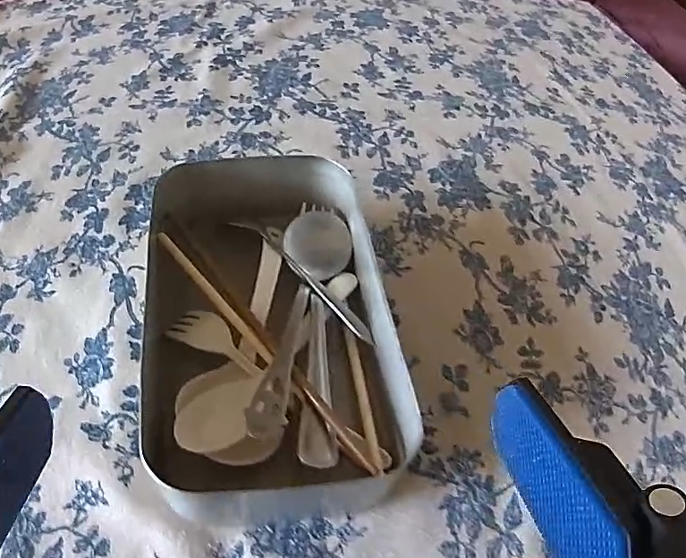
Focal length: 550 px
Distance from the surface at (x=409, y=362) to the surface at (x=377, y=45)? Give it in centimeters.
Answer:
~39.6 cm
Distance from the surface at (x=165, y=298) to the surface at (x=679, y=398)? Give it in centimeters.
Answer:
~33.7 cm
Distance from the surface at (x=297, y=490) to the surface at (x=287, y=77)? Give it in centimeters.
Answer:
~41.0 cm
